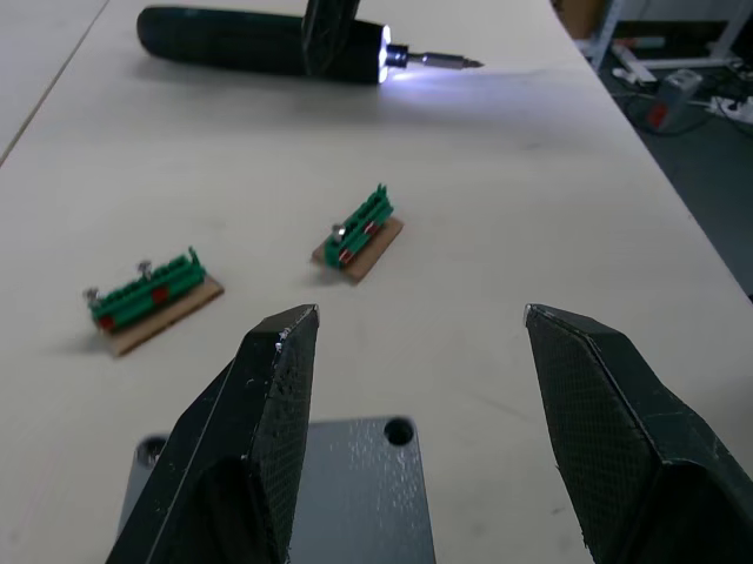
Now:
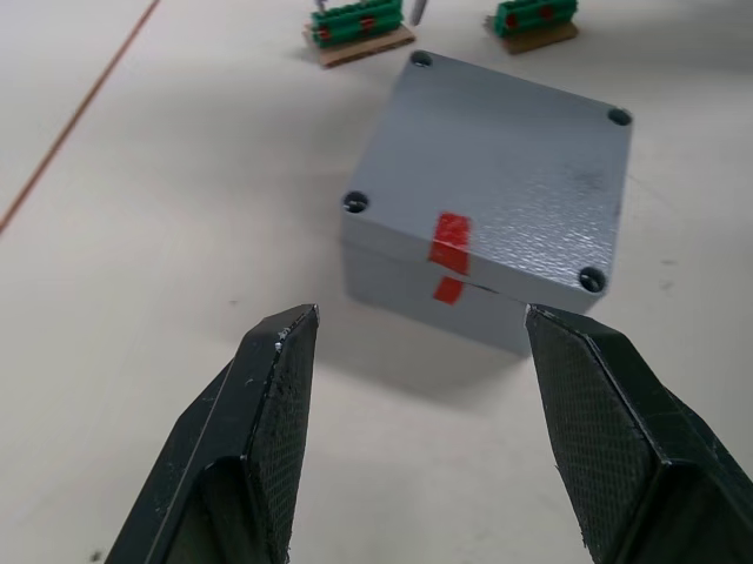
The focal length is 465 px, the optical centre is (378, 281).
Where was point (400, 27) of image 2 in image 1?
[205, 280]
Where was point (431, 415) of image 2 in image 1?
out of view
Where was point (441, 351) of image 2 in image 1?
out of view
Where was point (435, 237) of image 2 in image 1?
out of view
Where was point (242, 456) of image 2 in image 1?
on the gripper
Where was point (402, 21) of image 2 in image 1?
[206, 274]
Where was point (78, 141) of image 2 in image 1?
out of view
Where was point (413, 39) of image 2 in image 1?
[222, 291]
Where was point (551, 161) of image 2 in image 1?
[362, 543]
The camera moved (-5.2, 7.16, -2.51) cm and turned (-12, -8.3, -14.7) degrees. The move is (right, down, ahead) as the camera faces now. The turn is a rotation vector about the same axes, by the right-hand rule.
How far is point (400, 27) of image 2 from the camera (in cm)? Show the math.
In image 1: (205, 280)
Lens distortion: small
With the camera's turn undone = (205, 280) rotated by (12, 8.3, 14.7) degrees = (292, 149)
Shift in y = 149 − 27 = 122 px
Pixels from centre = 149 − 281 = -132 px
Depth = (focal length × move down − pixels from centre × move ahead) ÷ shift = (465 × 7.16 − (-132) × (-2.51)) ÷ 122 = (3329.4 − 331.32) ÷ 122 = 2998.08 ÷ 122 = 24.6 cm
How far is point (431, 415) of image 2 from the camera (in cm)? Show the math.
In image 1: out of view, so can't triangulate
Depth by eye ≈ 15.9 cm
